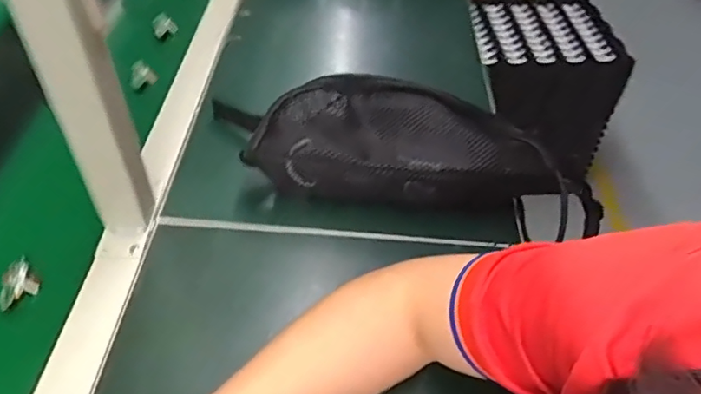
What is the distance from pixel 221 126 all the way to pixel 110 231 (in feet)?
0.610

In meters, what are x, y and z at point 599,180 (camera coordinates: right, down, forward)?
(0.699, -0.045, 1.587)

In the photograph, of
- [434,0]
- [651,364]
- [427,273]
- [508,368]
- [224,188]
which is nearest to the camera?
[651,364]

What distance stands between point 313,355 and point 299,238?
6.28 inches

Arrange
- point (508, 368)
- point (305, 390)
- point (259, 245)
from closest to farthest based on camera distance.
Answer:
1. point (508, 368)
2. point (305, 390)
3. point (259, 245)

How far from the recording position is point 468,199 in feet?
1.751

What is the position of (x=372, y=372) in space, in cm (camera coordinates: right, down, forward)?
(1.6, 12.5, 40.1)

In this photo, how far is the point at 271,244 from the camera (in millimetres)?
527

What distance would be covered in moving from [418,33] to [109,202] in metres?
0.660

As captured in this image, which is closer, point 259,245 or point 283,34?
point 259,245

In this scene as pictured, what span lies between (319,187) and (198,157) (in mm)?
172

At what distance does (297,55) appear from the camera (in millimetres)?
1047

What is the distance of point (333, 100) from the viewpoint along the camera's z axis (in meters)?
0.549

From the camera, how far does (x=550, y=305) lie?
30.1cm

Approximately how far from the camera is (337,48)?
103.2cm

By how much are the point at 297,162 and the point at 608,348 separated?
34.2 centimetres

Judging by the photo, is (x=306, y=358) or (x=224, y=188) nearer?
(x=306, y=358)

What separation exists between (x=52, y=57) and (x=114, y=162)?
3.87 inches

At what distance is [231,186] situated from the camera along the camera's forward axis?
610 millimetres

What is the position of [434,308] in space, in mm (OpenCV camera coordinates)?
(62, 82, 415)

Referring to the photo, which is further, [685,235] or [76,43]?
[76,43]

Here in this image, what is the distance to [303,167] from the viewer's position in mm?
537

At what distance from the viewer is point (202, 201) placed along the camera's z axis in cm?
61.0
